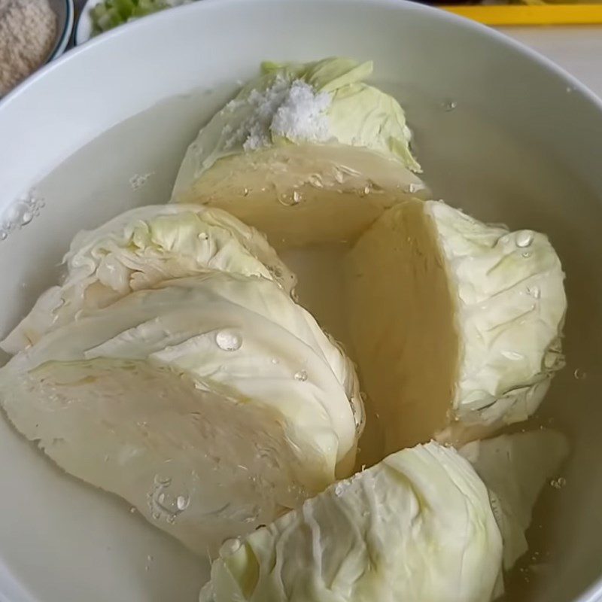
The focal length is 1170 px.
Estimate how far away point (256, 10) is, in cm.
71.2
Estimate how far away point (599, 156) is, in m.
0.668
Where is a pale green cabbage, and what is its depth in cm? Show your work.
Position in the image: (451, 322)
Edges: (431, 202), (472, 437)
Span in pixels = √((472 − 431)² + (437 − 202)²) = 239 px
True span ≈ 13.0 cm
Depth = focal length × true span ÷ span in pixels = 1170 × 13.0 ÷ 239 = 63.6 cm
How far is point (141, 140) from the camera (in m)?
0.741
